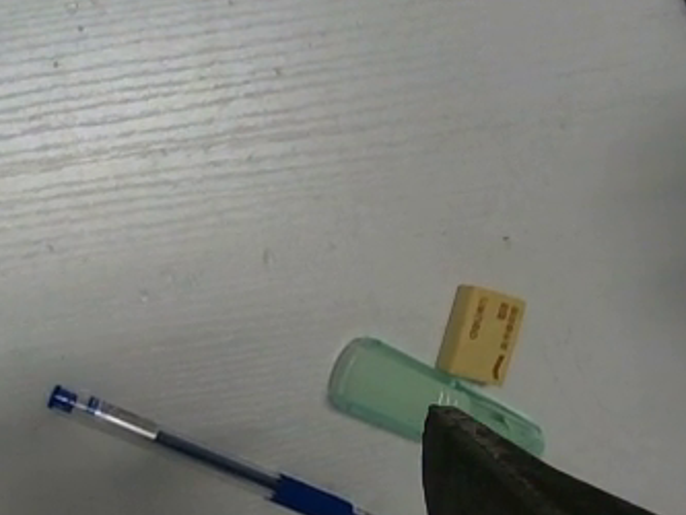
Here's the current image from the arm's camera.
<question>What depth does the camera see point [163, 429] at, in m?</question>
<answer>0.268 m.</answer>
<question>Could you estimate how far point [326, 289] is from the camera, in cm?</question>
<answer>28.8 cm.</answer>
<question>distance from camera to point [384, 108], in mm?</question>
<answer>294 mm.</answer>
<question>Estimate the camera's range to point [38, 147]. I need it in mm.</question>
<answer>256 mm.</answer>
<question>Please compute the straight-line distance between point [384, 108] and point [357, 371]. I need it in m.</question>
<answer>0.093 m.</answer>
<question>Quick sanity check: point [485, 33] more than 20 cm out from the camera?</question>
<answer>Yes.</answer>
